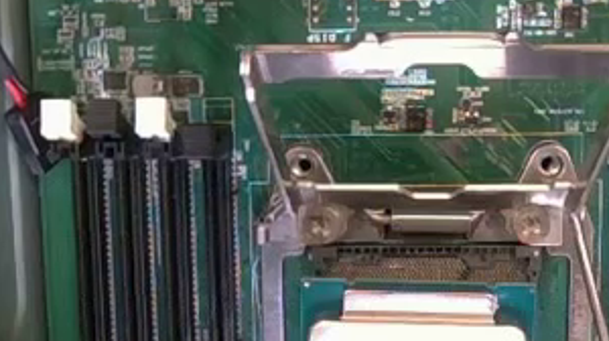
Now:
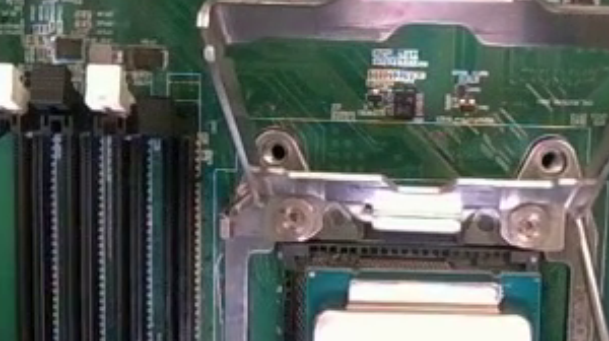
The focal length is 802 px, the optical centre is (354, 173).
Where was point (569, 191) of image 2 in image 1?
[564, 193]
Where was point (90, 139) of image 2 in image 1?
[138, 161]
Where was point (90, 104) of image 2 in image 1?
[139, 132]
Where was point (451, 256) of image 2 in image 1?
[462, 253]
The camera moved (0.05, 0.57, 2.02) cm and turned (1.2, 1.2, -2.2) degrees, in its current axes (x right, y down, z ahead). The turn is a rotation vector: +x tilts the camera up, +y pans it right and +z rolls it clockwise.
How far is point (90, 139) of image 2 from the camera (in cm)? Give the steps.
In image 1: (138, 161)
Lens distortion: small
With the camera's turn undone = (138, 161) rotated by (-1.2, -1.2, 2.2) degrees = (120, 169)
Parallax in x = 120 - 90 = 30 px
Pixels from centre = 120 - 354 = -234 px
Depth = (focal length * move right - pixels from centre * move ahead) / parallax = (802 * 0.05 - (-234) * 2.02) / 30 = (40.1 - (-472.68)) / 30 = 512.78 / 30 = 17.1 cm
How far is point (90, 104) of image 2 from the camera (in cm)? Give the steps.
In image 1: (139, 132)
Lens distortion: small
With the camera's turn undone = (139, 132) rotated by (-1.2, -1.2, 2.2) degrees = (123, 140)
Parallax in y = 140 - 104 = 36 px
Pixels from centre = 140 - 173 = -33 px
Depth = (focal length * move down - pixels from centre * move ahead) / parallax = (802 * 0.57 - (-33) * 2.02) / 36 = (457.14 - (-66.66)) / 36 = 523.8 / 36 = 14.5 cm
